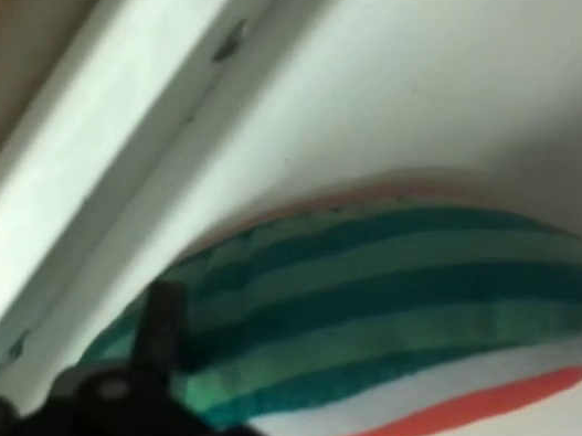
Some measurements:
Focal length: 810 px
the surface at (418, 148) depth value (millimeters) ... 193
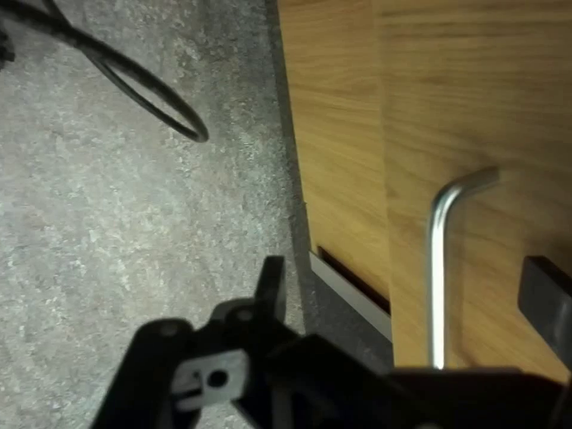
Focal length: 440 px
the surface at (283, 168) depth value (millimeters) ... 1022
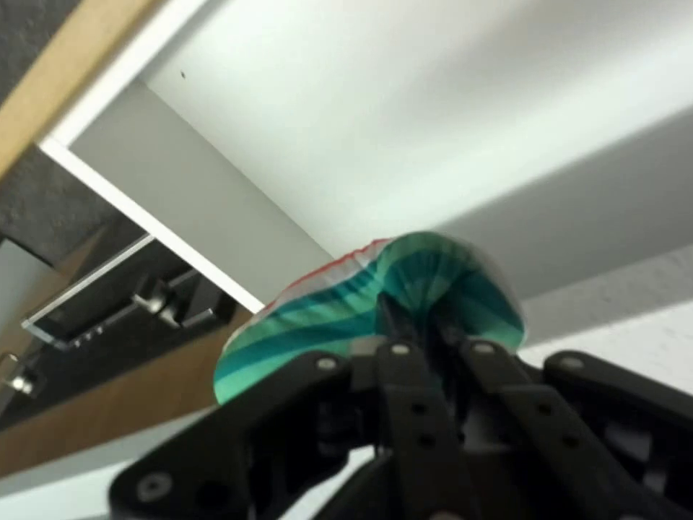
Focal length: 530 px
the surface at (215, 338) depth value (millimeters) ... 487
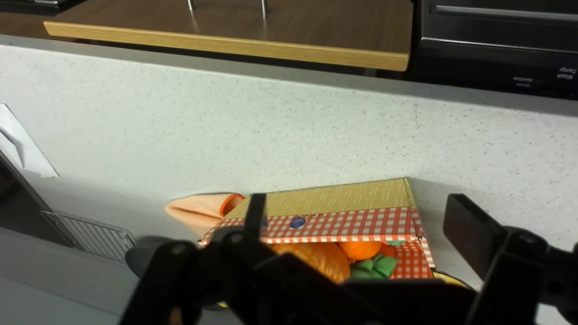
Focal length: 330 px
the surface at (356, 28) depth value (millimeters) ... 403
